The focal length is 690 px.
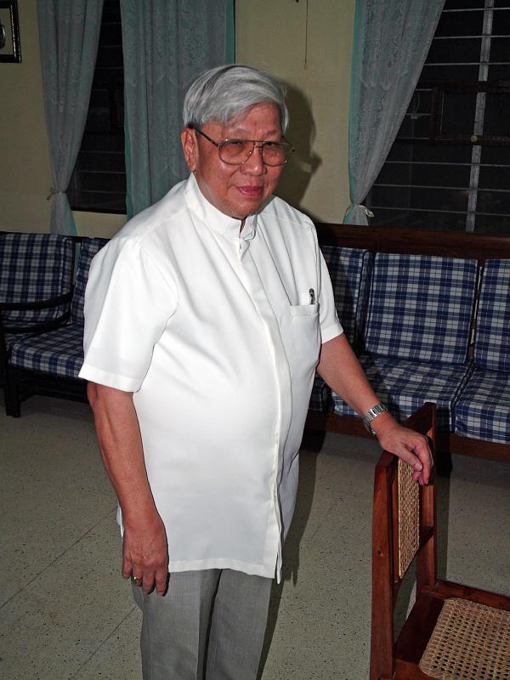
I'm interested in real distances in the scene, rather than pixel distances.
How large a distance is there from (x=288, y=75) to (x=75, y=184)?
1.83m

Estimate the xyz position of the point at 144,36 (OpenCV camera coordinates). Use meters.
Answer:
(-0.66, -1.81, 4.14)

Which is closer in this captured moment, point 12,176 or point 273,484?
point 273,484

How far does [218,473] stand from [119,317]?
362mm

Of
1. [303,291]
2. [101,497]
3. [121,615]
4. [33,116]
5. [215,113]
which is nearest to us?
[215,113]

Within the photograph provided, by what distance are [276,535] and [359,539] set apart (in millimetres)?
1353

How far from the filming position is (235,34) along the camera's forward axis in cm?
407

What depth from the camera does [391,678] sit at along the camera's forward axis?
132 cm

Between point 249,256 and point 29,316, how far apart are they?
307 centimetres

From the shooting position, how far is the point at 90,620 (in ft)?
7.25

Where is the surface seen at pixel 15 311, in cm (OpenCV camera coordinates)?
(-144, -17, 419)

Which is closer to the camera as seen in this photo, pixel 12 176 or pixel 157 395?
pixel 157 395

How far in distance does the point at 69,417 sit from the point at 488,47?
310 cm

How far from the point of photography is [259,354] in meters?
1.28

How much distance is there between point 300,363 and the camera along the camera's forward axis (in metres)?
1.38

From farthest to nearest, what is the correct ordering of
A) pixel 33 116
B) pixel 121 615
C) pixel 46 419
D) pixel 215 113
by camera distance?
pixel 33 116, pixel 46 419, pixel 121 615, pixel 215 113

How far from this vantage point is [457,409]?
2.89m

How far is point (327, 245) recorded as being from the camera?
370cm

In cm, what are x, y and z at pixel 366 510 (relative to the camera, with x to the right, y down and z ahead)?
(46, 70, 286)

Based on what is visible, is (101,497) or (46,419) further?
(46,419)

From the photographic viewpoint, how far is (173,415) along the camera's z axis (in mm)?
1253

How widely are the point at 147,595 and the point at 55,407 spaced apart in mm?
2736

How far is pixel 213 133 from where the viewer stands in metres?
1.24
